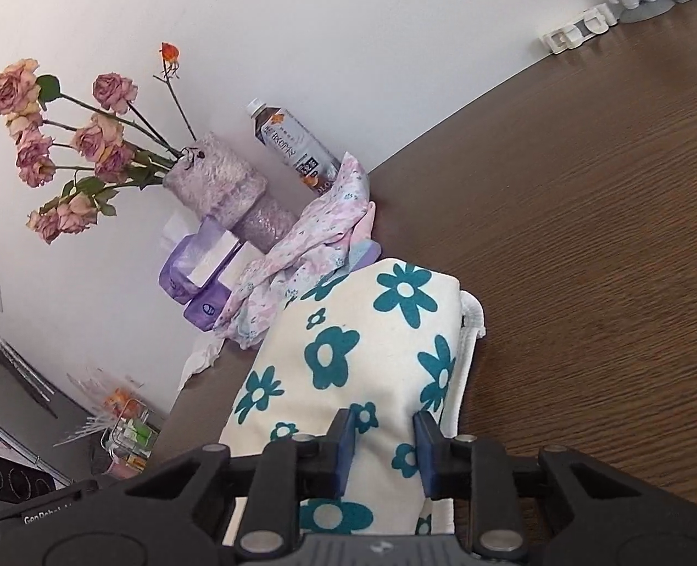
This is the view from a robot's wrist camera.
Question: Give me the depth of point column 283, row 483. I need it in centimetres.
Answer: 7.3 cm

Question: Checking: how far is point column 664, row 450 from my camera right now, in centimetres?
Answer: 9.4 cm

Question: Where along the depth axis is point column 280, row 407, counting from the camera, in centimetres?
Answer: 16.7 cm

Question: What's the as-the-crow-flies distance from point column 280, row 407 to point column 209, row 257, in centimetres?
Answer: 44.8 cm

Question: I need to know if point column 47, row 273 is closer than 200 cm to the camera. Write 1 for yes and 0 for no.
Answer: 1

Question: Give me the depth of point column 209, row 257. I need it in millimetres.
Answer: 571 mm

